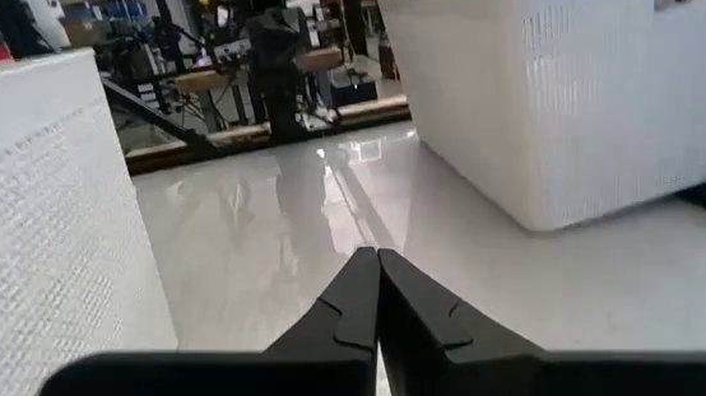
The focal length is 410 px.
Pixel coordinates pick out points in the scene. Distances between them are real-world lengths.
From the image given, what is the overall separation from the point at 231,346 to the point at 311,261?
0.115 metres

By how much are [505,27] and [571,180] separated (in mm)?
142

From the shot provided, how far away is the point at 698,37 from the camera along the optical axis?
0.995ft

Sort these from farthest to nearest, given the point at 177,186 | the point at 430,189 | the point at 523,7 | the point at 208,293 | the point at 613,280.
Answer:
the point at 177,186 → the point at 430,189 → the point at 208,293 → the point at 613,280 → the point at 523,7

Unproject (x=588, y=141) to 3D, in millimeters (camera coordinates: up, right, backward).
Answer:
(44, 186, -333)

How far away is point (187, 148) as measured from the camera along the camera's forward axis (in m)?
0.728

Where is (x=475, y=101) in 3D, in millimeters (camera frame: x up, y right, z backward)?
(90, 114, -388)

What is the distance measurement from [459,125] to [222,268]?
0.967 feet

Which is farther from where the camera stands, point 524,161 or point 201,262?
point 201,262

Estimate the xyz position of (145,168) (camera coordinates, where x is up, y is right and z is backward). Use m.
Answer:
(0.054, -0.379, -0.738)

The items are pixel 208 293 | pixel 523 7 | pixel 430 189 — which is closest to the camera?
pixel 523 7

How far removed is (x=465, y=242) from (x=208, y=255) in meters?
0.267

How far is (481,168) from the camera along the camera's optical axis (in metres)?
0.444

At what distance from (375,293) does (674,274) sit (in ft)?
1.117

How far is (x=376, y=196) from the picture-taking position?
499mm

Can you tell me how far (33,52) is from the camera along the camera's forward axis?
0.600 metres

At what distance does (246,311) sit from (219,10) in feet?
1.284

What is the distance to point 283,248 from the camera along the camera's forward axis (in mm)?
431

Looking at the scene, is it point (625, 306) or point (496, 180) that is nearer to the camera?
point (625, 306)

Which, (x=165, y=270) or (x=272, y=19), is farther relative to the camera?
(x=272, y=19)

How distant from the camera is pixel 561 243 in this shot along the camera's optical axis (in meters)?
0.369

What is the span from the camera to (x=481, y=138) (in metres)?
0.414

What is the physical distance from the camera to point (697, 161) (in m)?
0.367
